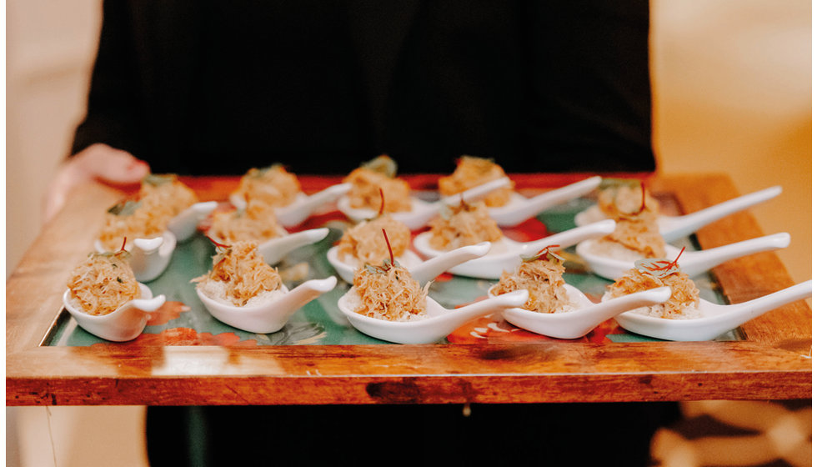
* **the white ceramic spoon at (686, 259) range from camera:** 71.1 centimeters.
* **distance the wooden serving tray at (403, 366) to the white ceramic spoon at (686, 259):** 21.4 centimeters.
* **the wooden serving tray at (403, 366) end-to-end length:** 43.1 centimeters.
* **the spoon handle at (714, 213) depth (from camera):** 76.3 centimeters.
* **greater longest dimension the spoon handle at (714, 213) vs the white ceramic spoon at (686, 259):** The white ceramic spoon.
* **depth to the wooden serving tray at (403, 366):** 60.7 centimeters.
